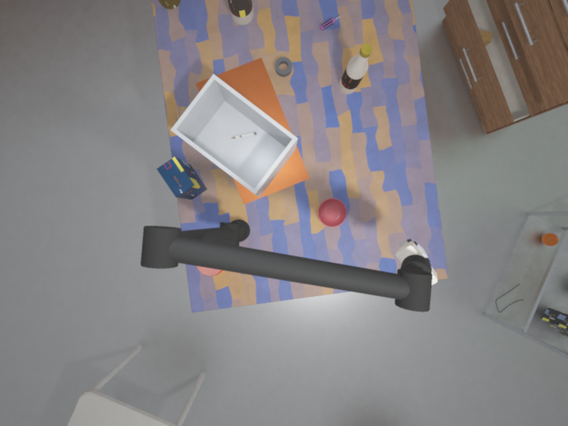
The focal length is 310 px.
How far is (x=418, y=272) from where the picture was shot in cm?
53.0

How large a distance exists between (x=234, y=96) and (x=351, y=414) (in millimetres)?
1747

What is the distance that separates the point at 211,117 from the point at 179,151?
157 millimetres

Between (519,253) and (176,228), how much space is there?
6.303 ft

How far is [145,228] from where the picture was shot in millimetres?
479

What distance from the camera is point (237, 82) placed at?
1043mm

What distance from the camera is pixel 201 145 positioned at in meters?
1.038

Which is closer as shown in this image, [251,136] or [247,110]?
[247,110]

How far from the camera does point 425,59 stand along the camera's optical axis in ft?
5.639

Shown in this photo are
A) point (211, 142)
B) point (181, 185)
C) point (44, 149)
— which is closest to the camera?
point (181, 185)

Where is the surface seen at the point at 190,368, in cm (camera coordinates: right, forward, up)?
(-51.5, 170.2, -86.0)

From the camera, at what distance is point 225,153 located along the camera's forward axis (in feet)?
3.409

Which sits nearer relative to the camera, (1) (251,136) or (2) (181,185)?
(2) (181,185)

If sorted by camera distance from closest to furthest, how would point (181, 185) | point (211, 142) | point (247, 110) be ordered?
point (181, 185), point (247, 110), point (211, 142)

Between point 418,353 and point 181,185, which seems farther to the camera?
point 418,353

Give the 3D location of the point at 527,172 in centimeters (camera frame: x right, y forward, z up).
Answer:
(136.4, 172.5, 22.8)

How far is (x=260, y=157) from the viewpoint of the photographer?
1.040 meters

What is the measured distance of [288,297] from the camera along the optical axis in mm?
1045

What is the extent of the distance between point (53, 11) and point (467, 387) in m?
3.094

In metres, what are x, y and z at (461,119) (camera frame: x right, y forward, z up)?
(0.992, 1.721, 0.521)

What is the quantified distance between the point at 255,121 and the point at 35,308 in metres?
1.663

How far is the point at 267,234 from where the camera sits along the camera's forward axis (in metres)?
1.045

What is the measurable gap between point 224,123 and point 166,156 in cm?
80.0
